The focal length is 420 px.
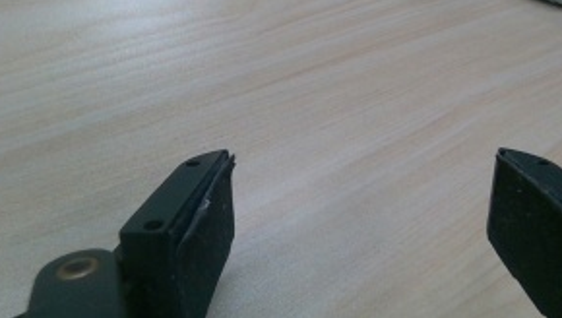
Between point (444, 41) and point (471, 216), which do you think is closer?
point (471, 216)

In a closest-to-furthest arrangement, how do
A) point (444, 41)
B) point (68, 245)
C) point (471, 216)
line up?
point (68, 245) → point (471, 216) → point (444, 41)

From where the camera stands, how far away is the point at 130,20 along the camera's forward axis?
0.592ft

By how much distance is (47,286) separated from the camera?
0.066m

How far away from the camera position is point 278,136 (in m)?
0.165

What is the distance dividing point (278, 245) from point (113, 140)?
0.217 ft

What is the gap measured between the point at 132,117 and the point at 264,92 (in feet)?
0.170

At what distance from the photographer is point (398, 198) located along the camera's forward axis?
161 millimetres

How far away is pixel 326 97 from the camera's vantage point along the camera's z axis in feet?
0.596

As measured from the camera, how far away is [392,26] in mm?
221

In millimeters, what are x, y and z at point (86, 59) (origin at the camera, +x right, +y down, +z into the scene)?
(-73, -38, 165)

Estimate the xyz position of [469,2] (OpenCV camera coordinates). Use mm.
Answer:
(120, -100, 255)

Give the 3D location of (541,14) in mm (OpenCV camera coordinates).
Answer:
(179, -100, 270)

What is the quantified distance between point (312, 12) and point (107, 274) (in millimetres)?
176

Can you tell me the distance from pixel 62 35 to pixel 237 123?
0.075m

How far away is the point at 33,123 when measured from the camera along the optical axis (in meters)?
0.146

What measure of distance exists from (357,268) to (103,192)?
8.6 centimetres

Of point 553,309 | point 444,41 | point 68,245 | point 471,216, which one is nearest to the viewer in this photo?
point 553,309

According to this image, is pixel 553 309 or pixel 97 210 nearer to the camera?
pixel 553 309

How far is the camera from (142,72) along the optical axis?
6.56 inches

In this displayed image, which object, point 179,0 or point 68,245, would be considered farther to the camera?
point 179,0

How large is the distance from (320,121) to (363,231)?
0.050 m

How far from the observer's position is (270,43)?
7.55 inches
